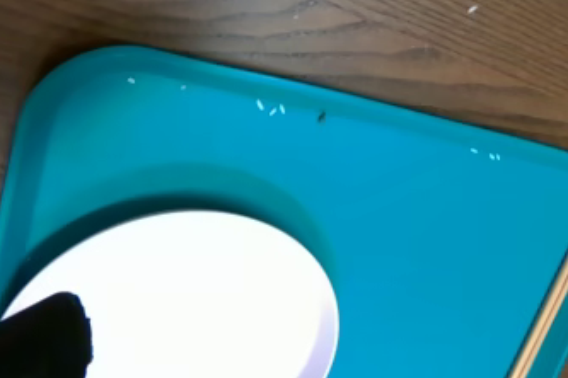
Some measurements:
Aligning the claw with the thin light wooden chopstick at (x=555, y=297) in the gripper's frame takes 6 inches right and 9 inches down.
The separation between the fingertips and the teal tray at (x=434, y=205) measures 11 inches.
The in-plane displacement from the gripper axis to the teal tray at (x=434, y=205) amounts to 2 inches right and 5 inches down.
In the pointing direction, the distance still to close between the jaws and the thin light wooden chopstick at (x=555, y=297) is 10 inches.
